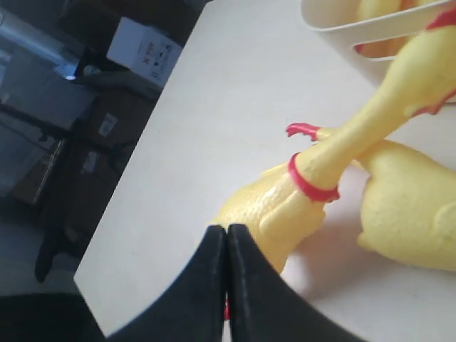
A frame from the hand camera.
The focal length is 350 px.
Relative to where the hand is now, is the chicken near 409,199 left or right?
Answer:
Right.
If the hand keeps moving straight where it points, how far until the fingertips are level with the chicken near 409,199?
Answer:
0.103 meters.
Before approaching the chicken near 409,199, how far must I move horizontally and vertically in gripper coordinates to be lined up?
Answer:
Right: 0.120 meters / down: 0.035 meters.
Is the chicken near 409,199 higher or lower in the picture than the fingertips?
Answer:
Higher.
